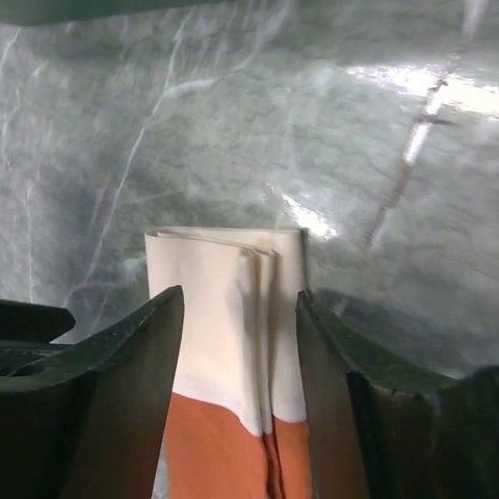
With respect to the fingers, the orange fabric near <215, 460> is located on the left.
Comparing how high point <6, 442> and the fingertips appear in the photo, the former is lower.
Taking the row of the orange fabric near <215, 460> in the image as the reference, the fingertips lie above it.
